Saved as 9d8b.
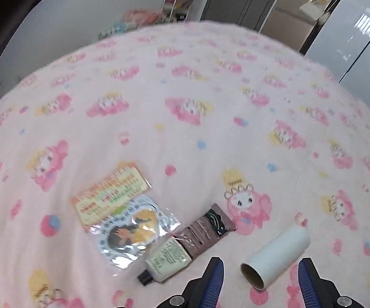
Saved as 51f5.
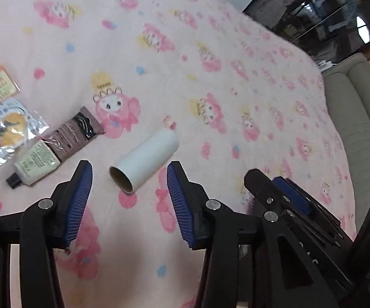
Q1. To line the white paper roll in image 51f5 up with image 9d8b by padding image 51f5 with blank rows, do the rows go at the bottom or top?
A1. Top

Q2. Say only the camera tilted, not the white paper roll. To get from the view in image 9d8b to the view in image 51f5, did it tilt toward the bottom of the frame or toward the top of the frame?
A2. Toward the bottom of the frame

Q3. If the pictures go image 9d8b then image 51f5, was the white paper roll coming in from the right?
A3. Yes

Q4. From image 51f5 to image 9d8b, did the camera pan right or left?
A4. Left

